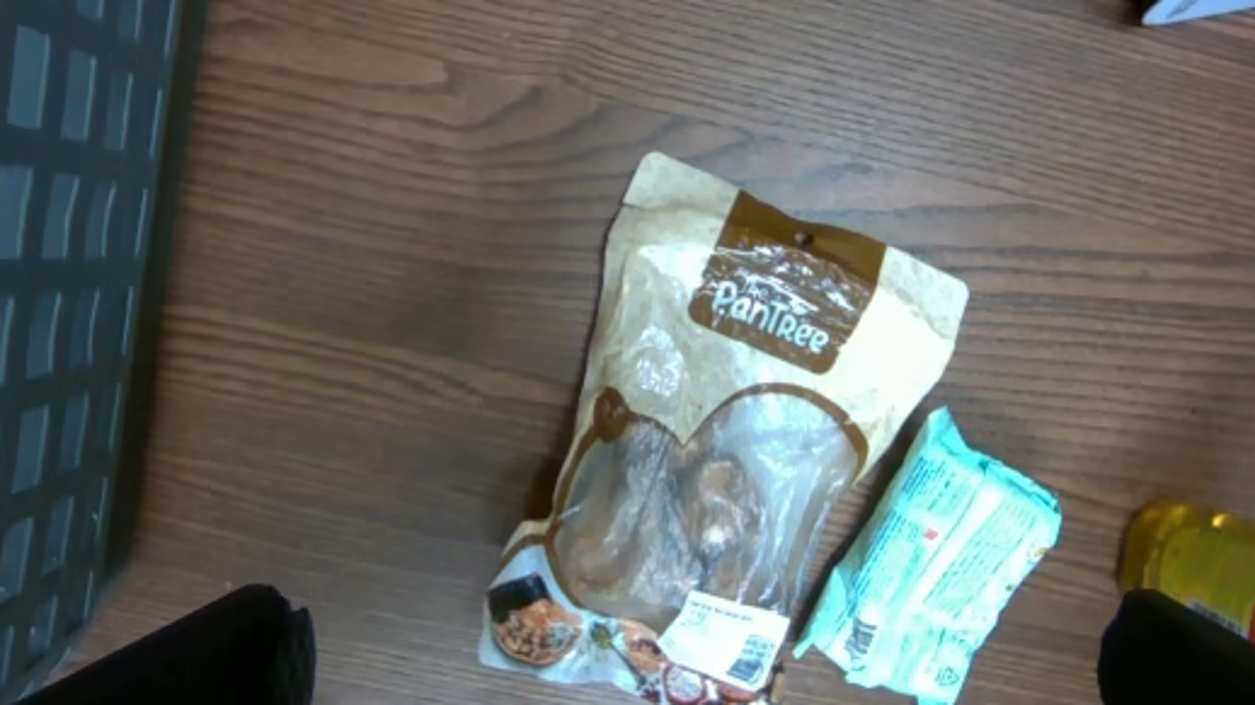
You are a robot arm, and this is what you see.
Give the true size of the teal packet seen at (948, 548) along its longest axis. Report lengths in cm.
11.6 cm

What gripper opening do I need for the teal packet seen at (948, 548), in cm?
7.0 cm

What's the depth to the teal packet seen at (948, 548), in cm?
33.9 cm

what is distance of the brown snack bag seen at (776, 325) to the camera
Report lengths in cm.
33.7 cm

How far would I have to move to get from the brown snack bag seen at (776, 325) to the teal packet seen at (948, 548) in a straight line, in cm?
12.2 cm

